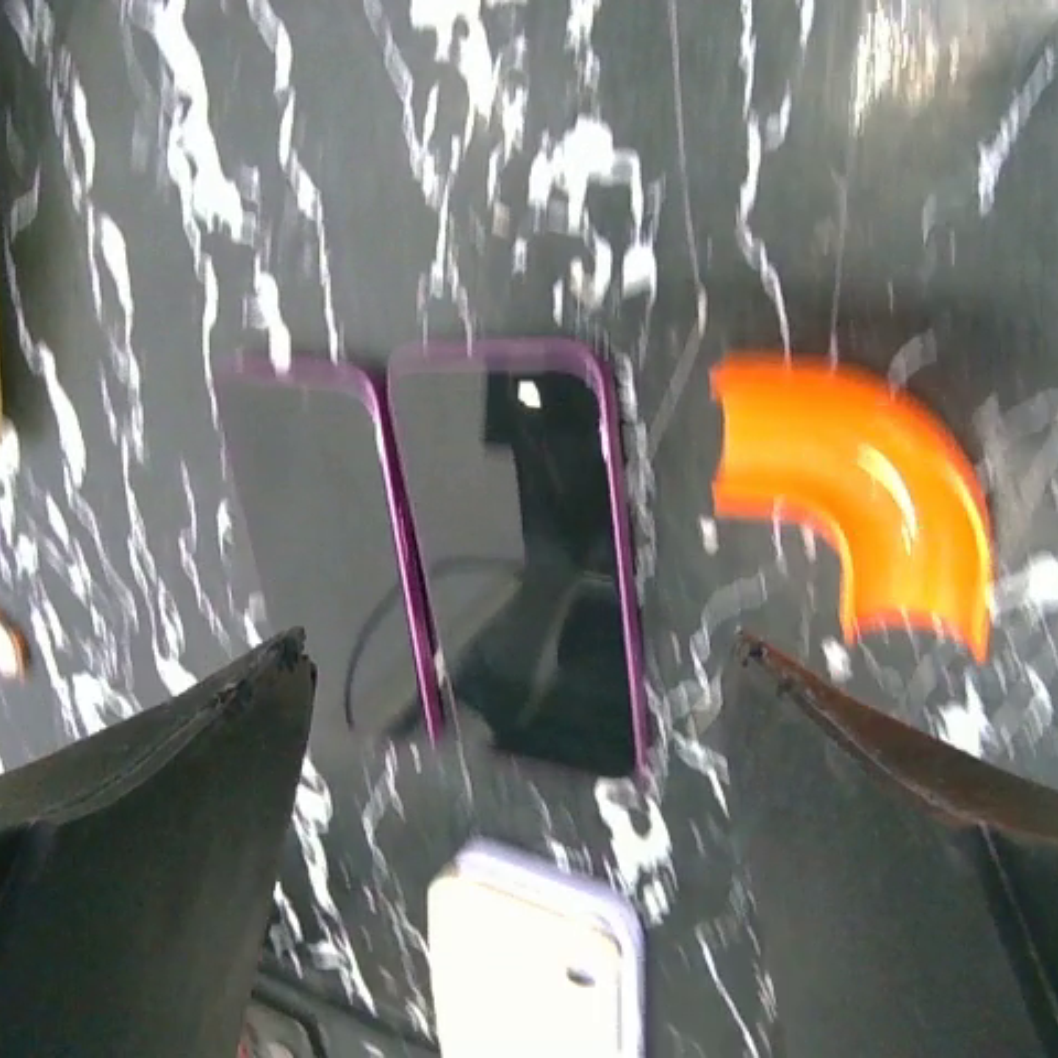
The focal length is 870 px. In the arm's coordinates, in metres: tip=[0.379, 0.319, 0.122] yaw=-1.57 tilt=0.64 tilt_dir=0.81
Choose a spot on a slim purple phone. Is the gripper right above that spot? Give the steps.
Slim purple phone: at (505, 424)
Spot straight below the gripper: (704, 465)
Error right in the picture ≈ -0.057 m
Error up in the picture ≈ 0.005 m
Picture right, in the arm's axes = (cos(yaw), sin(yaw)) = (cos(-1.57), sin(-1.57)) = (0.001, -1.000)
Picture up, in the arm's axes = (-sin(yaw), cos(yaw)) = (1.000, 0.001)
Move = error right · picture right + error up · picture up = -0.057 · (0.001, -1.000) + 0.005 · (1.000, 0.001) = (0.005, 0.057) m
Goal = tip + move = (0.379, 0.319) + (0.005, 0.057) = (0.384, 0.376) m
Length of the move = √(0.005² + 0.057²) = 0.057 m
Lined up (within 0.02 m)? 0.057 ≥ 0.02, so no
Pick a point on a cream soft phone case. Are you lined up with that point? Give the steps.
Cream soft phone case: at (534, 946)
Spot straight below the gripper: (704, 465)
Error right in the picture ≈ -0.043 m
Error up in the picture ≈ -0.198 m
Picture right, in the arm's axes = (cos(yaw), sin(yaw)) = (cos(-1.57), sin(-1.57)) = (0.001, -1.000)
Picture up, in the arm's axes = (-sin(yaw), cos(yaw)) = (1.000, 0.001)
Move = error right · picture right + error up · picture up = -0.043 · (0.001, -1.000) + (-0.198) · (1.000, 0.001) = (-0.198, 0.043) m
Goal = tip + move = (0.379, 0.319) + (-0.198, 0.043) = (0.181, 0.362) m
Length of the move = √((-0.198)² + 0.043²) = 0.203 m
Lined up (within 0.02 m)? 0.203 ≥ 0.02, so no
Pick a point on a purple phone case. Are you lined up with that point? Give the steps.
Purple phone case: at (514, 353)
Spot straight below the gripper: (704, 465)
Error right in the picture ≈ -0.056 m
Error up in the picture ≈ 0.025 m
Picture right, in the arm's axes = (cos(yaw), sin(yaw)) = (cos(-1.57), sin(-1.57)) = (0.001, -1.000)
Picture up, in the arm's axes = (-sin(yaw), cos(yaw)) = (1.000, 0.001)
Move = error right · picture right + error up · picture up = -0.056 · (0.001, -1.000) + 0.025 · (1.000, 0.001) = (0.025, 0.056) m
Goal = tip + move = (0.379, 0.319) + (0.025, 0.056) = (0.404, 0.375) m
Length of the move = √(0.025² + 0.056²) = 0.061 m
Lined up (within 0.02 m)? 0.061 ≥ 0.02, so no
